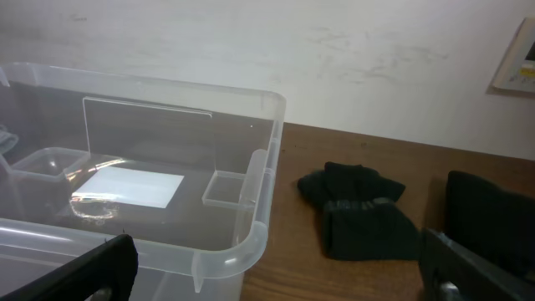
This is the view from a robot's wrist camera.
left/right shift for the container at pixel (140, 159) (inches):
left by 7.8
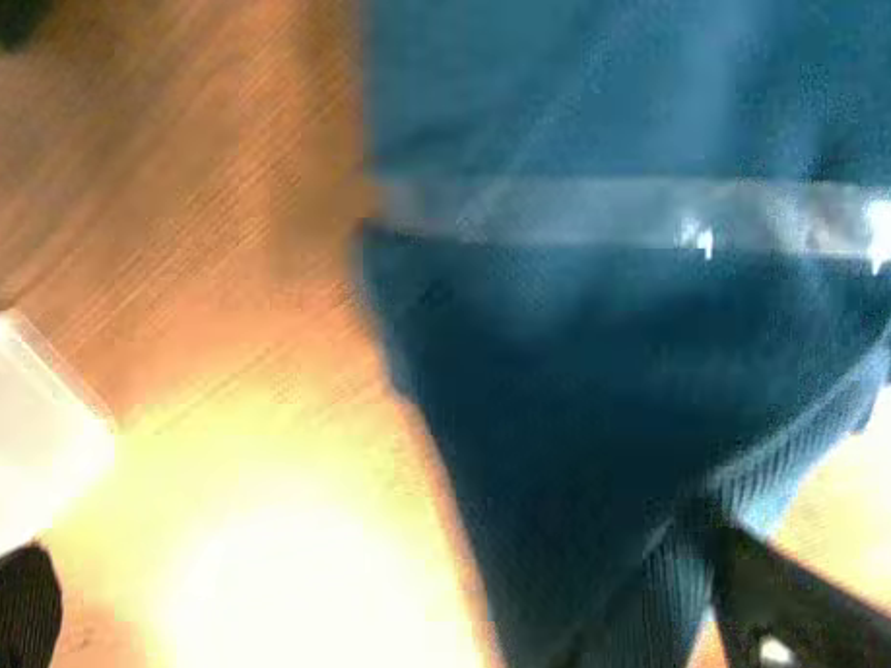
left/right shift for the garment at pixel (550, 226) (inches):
right by 2.0
